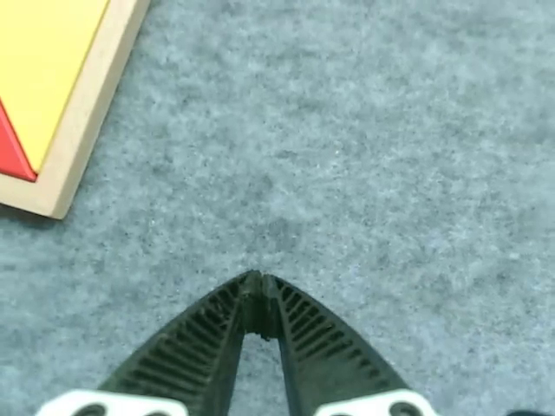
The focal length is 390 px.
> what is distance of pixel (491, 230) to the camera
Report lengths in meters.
0.140
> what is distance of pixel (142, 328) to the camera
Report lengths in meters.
0.133
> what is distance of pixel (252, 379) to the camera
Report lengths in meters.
0.131
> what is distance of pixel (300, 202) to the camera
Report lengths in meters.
0.141
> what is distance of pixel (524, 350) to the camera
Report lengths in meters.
0.134
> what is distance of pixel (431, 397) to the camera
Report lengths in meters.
0.131
